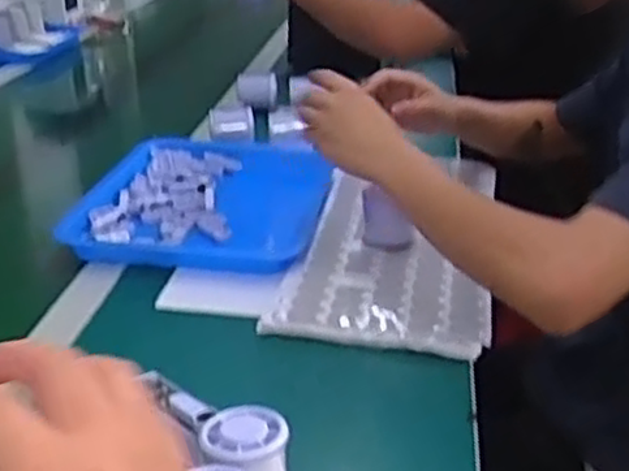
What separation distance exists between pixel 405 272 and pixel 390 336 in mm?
120

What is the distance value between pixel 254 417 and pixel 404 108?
53.2cm

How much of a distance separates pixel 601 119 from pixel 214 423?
27.30 inches

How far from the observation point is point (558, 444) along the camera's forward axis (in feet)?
2.946

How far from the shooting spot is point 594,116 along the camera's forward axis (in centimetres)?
108.4

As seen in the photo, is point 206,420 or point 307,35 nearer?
point 206,420

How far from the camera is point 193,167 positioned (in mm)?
1126

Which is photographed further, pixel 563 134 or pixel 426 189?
pixel 563 134

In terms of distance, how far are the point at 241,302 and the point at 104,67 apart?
1477 mm

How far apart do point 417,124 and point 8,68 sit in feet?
3.094

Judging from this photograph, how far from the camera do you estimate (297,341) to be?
2.572 ft

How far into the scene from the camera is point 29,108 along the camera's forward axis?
1763 mm

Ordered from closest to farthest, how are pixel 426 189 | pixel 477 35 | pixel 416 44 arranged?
pixel 426 189
pixel 477 35
pixel 416 44

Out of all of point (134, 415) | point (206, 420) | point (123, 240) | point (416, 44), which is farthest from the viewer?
point (416, 44)

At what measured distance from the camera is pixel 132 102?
7.290 feet

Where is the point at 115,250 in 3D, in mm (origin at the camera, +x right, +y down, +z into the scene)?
(-209, 16, 933)

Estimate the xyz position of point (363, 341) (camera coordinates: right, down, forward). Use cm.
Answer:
(4.4, 9.4, 77.6)

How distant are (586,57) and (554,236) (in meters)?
0.457

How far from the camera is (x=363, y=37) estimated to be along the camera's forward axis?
146.4 centimetres

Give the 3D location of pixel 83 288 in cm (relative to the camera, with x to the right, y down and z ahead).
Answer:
(-23.2, 5.3, 89.4)

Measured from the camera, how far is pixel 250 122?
1216 millimetres

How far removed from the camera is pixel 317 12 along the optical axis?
1.491 metres

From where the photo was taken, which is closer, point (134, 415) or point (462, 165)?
point (134, 415)
